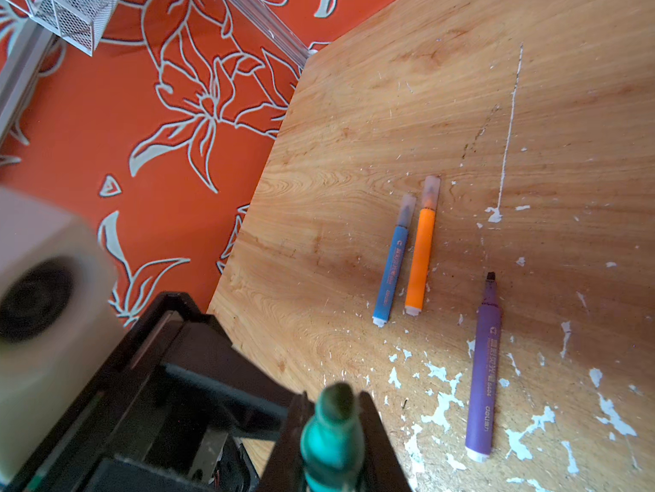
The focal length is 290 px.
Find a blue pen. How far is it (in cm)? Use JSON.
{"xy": [408, 203], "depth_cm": 31.4}
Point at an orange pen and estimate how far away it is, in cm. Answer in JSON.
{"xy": [416, 288], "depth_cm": 26.8}
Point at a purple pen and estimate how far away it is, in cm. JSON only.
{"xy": [487, 332], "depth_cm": 21.0}
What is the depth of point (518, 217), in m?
0.23
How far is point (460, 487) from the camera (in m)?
0.20
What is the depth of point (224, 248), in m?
0.71
